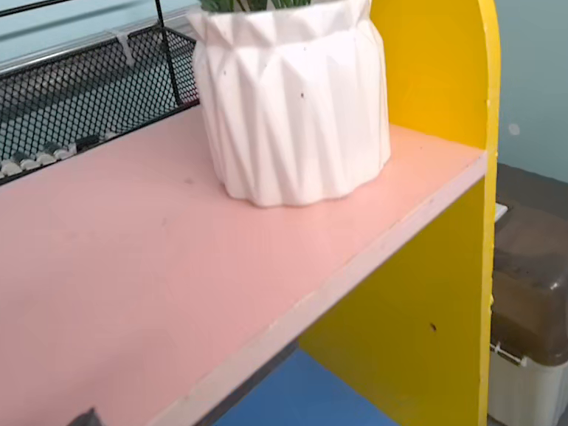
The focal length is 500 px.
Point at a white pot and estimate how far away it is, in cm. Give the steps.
Pixel: (289, 70)
Edges: (278, 9), (317, 200)
Apparent size = √((317 − 278)² + (200 − 9)²) = 195 px
Real size ≈ 7.7 cm
Distance = focal length × real size ÷ apparent size = 500 × 7.7 ÷ 195 = 19.7 cm
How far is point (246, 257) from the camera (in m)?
0.20
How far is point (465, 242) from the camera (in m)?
0.28
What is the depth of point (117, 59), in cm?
45.7
